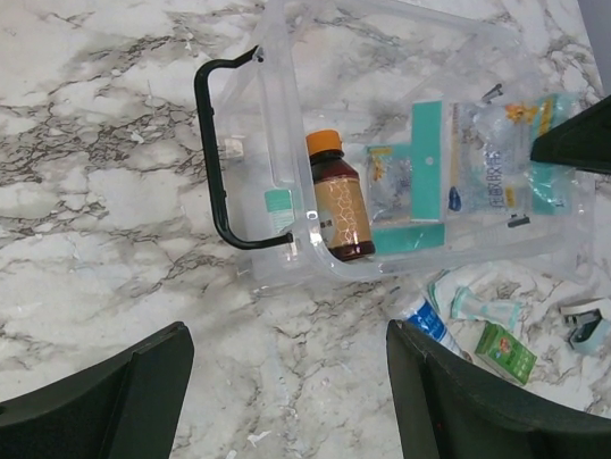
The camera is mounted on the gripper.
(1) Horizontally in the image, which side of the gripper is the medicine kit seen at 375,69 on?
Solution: right
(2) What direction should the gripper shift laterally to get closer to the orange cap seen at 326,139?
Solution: right
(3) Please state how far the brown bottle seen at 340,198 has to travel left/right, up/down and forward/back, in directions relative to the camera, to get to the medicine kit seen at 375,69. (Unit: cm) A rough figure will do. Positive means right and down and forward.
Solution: (+4, -14, +9)
